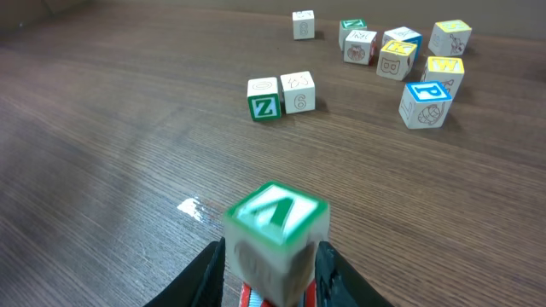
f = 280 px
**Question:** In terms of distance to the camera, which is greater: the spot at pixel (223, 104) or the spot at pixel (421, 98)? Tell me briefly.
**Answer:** The spot at pixel (223, 104) is deeper.

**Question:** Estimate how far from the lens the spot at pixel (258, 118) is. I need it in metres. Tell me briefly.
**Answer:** Estimated at 0.282 m.

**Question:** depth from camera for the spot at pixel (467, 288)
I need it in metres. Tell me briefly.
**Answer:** 0.155 m.

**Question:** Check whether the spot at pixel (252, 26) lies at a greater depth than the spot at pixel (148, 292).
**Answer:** Yes.

